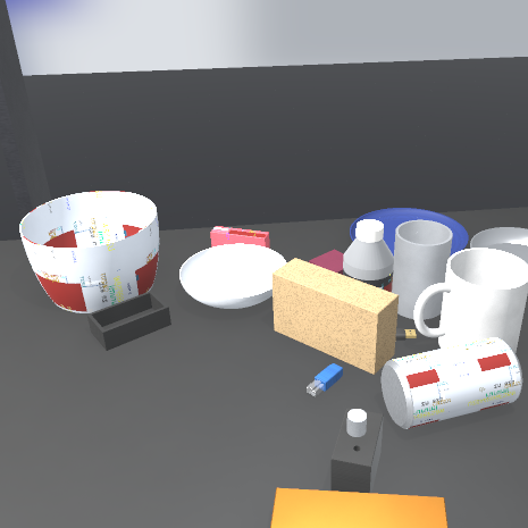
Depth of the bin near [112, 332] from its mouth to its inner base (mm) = 22
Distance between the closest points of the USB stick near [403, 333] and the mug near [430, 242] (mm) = 30
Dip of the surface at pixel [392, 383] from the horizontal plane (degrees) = 90
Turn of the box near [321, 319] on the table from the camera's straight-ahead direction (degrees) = 49
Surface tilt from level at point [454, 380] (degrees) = 45
